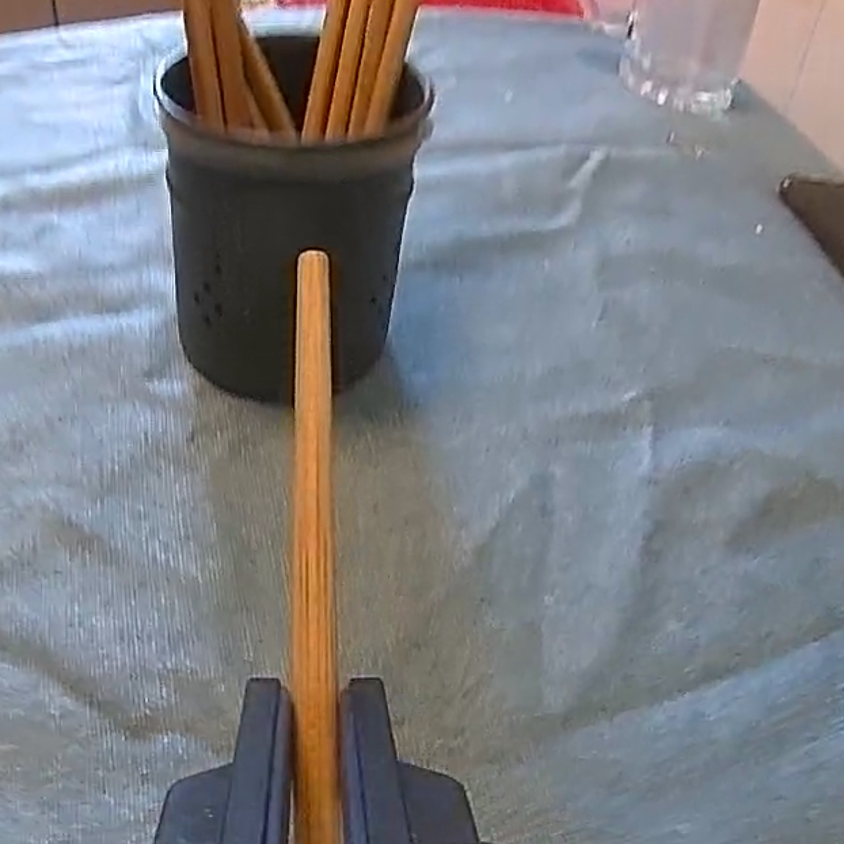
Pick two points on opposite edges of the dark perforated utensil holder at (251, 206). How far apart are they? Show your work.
Physical size ≈ 6.9 cm
Edge pixels: (171, 226), (400, 236)
Apparent size = √((400 - 171)² + (236 - 226)²) = 229 px
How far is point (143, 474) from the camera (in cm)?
25.9
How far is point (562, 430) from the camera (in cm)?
27.7
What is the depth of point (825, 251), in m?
0.364
